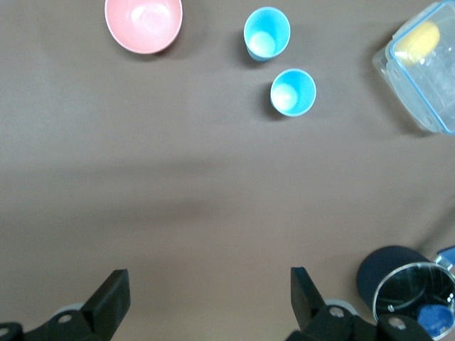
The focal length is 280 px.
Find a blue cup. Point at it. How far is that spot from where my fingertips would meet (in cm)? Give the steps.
Where the fingertips would meet: pixel (211, 271), depth ≈ 16.4 cm
Blue cup: pixel (293, 91), depth ≈ 52.9 cm
Ahead = object depth - fingertip depth = 52.9 - 16.4 = 36.5 cm
Right of the fingertips ≈ 13.4 cm
Down from the fingertips ≈ -21.3 cm
Distance = √(ahead² + right² + down²) = √(36.5² + 13.4² + (-21.3)²) = 44.3 cm
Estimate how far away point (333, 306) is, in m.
0.109
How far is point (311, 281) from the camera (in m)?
0.131
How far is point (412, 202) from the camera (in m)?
0.572
